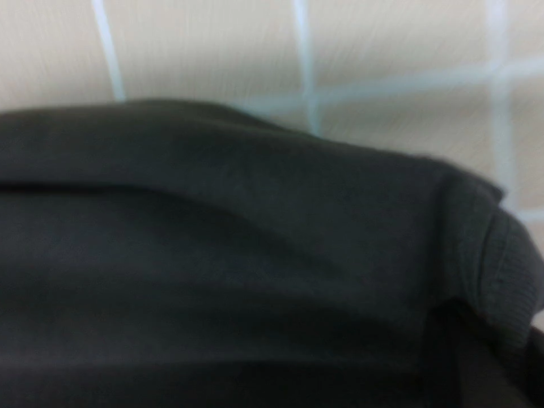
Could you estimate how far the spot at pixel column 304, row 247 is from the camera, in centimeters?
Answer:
11.5
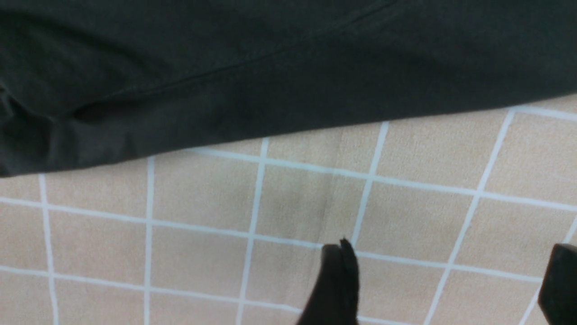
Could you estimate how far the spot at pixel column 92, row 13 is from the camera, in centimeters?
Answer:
15.2
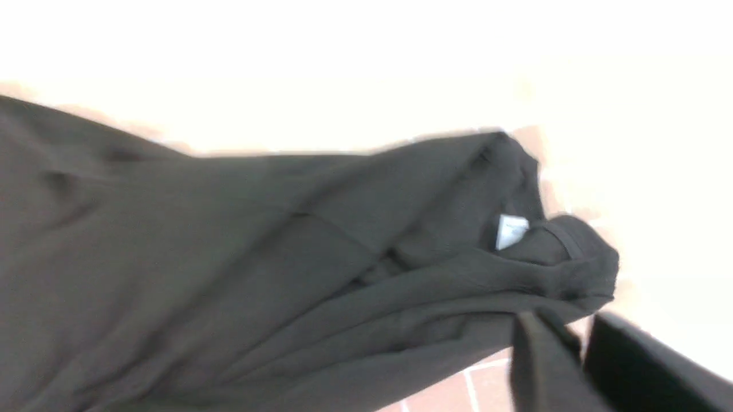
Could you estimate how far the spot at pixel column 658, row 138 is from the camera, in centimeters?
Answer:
36.9
